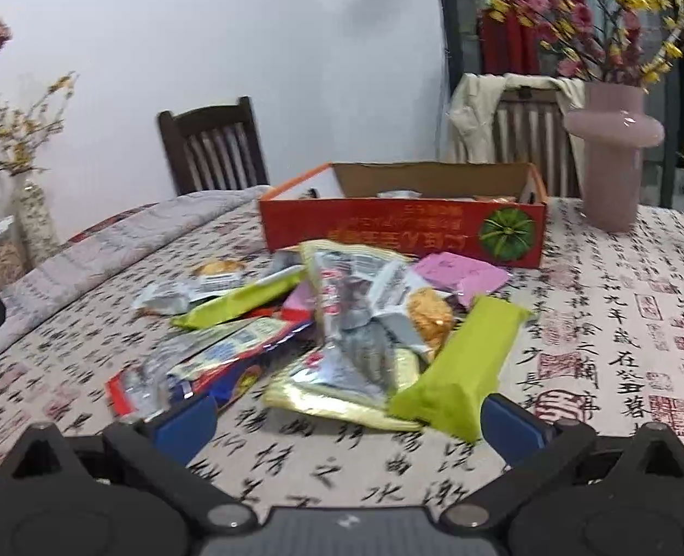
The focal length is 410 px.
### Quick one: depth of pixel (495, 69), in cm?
Pixel (495, 69) sits about 124.5 cm away.

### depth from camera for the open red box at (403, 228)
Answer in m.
Depth: 0.423 m.

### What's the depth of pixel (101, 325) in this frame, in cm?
Pixel (101, 325) sits about 39.2 cm away.

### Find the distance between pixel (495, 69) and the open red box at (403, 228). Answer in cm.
118.2 cm or so.

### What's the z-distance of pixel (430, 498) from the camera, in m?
0.178 m or so.

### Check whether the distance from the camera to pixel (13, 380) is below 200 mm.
No.

